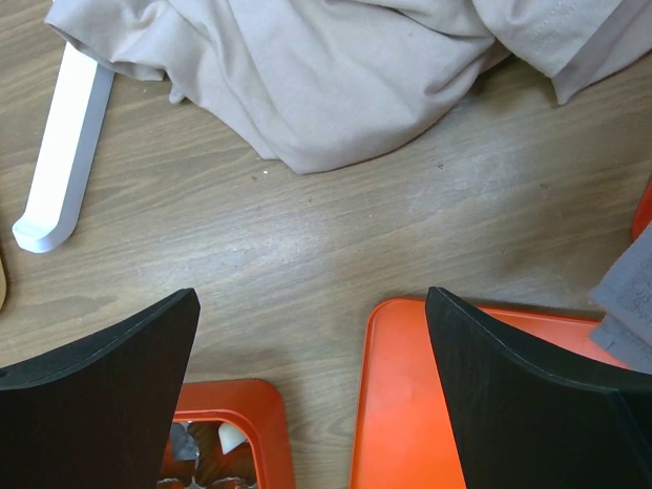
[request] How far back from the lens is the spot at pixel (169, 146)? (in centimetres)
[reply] Roughly 30.5 cm.
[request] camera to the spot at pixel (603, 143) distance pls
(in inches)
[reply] Roughly 10.1 in.
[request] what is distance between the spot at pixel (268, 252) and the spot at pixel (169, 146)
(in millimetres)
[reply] Roughly 109 mm.
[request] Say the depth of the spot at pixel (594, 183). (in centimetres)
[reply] Roughly 25.7 cm.
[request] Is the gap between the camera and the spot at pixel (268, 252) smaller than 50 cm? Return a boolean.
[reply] True
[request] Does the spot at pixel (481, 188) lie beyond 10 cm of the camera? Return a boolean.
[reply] True
